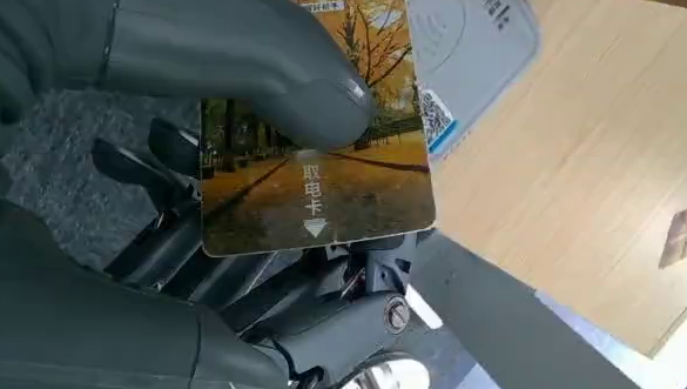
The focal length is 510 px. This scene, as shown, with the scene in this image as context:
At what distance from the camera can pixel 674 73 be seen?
11.83 inches

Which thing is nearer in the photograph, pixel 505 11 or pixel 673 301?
pixel 505 11

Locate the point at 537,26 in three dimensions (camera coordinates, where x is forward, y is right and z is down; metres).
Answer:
(0.205, 0.079, -0.069)

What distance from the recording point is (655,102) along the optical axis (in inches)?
12.03

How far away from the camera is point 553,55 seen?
252mm

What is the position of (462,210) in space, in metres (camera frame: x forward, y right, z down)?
(0.272, 0.064, 0.009)

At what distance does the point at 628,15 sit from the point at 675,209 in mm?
183

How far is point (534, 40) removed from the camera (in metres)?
0.207

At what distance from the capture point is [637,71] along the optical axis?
28.5cm

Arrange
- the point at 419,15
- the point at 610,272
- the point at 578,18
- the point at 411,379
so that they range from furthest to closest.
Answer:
the point at 411,379 → the point at 610,272 → the point at 578,18 → the point at 419,15

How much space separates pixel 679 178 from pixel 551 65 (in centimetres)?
17.8

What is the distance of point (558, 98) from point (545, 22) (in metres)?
0.044

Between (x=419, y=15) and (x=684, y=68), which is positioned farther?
(x=684, y=68)

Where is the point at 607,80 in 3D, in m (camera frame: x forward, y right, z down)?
(0.277, 0.147, -0.063)

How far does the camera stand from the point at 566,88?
0.873 feet

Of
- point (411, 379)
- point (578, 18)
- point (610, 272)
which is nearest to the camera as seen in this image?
point (578, 18)

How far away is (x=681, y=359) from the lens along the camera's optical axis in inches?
96.04

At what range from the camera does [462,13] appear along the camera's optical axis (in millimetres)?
187

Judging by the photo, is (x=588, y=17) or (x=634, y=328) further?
(x=634, y=328)

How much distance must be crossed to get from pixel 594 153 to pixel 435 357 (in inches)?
53.21

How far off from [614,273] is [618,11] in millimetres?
207

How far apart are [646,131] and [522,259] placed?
11.3 cm

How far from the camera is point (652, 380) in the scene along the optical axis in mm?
2396
